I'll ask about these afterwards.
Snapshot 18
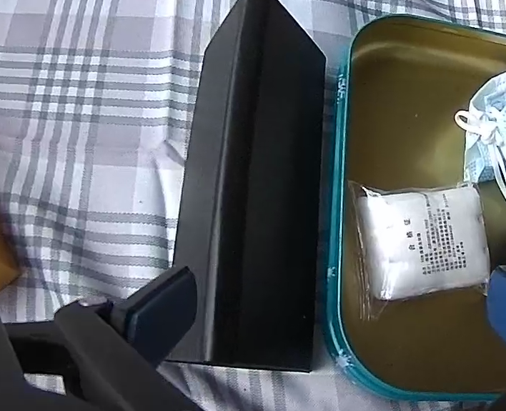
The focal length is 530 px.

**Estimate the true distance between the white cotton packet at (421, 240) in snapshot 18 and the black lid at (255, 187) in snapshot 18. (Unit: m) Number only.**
0.083

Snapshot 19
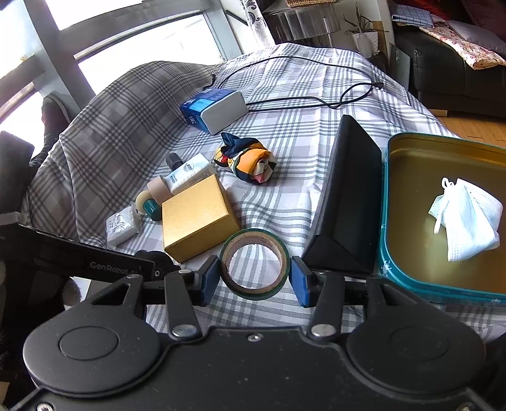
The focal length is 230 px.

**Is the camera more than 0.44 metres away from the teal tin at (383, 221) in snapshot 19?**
No.

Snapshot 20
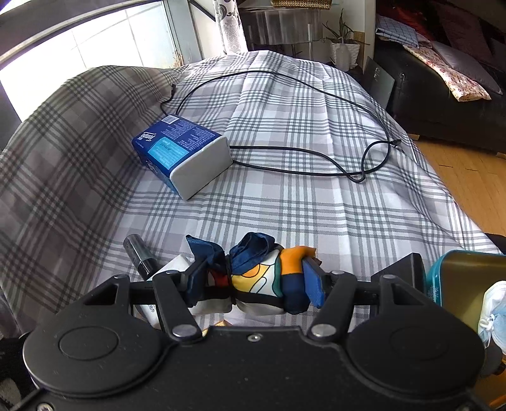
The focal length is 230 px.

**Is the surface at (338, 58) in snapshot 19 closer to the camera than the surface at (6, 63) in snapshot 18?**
No.

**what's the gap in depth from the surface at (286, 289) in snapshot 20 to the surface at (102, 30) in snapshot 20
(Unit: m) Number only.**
1.094

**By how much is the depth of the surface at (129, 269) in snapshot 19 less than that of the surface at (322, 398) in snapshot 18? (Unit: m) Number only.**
0.108

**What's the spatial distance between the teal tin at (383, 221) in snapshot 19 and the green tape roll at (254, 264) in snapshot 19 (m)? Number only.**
0.127

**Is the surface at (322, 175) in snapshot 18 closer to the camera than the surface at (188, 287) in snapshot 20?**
No.

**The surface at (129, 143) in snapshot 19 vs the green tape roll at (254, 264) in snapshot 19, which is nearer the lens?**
green tape roll at (254, 264) in snapshot 19

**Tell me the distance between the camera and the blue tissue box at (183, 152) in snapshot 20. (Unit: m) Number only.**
0.298

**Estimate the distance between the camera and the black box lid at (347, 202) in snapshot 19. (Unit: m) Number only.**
0.173

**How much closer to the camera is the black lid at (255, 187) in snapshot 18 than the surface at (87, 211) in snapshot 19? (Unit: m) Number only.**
0.121

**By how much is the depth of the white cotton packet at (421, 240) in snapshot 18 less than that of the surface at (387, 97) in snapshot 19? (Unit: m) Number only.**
0.133

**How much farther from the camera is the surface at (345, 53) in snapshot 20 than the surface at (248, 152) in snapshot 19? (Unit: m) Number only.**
0.534

